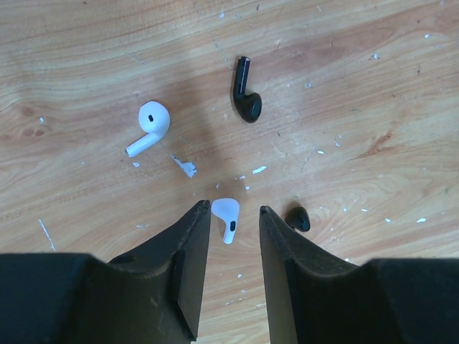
How far must you still advance to be level with the black earbud at (247, 104)?
(A) 35 mm
(B) 21 mm
Answer: (A) 35 mm
Tell me which way, left or right, the TCP should go for the white earbud at (153, 115).
(A) left
(B) right
Answer: (A) left
Forward distance along the gripper's pointing direction, fingertips to the white earbud at (153, 115)?
(A) 28 mm
(B) 16 mm
Answer: (A) 28 mm
